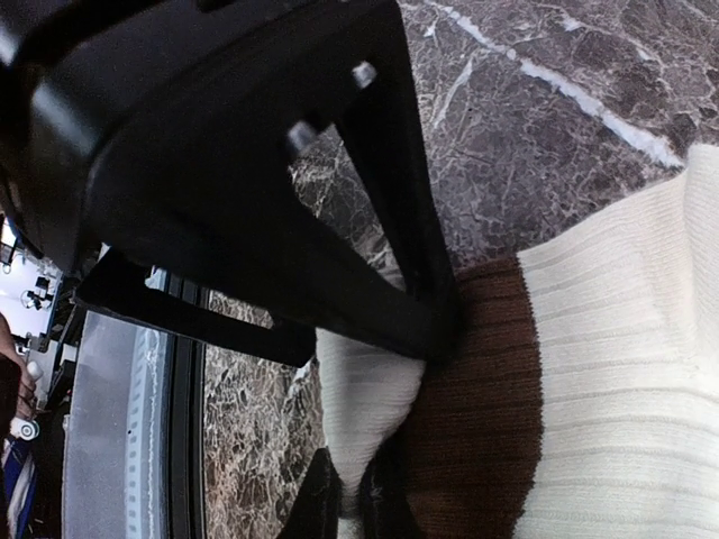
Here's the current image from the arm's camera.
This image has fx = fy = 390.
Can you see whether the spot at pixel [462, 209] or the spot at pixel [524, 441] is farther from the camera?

Probably the spot at pixel [462, 209].

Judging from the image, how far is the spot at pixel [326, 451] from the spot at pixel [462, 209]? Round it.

Approximately 8 cm.

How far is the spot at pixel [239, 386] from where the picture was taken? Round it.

Looks like 16 cm.

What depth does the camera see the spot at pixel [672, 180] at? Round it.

It's roughly 7 cm from the lens.

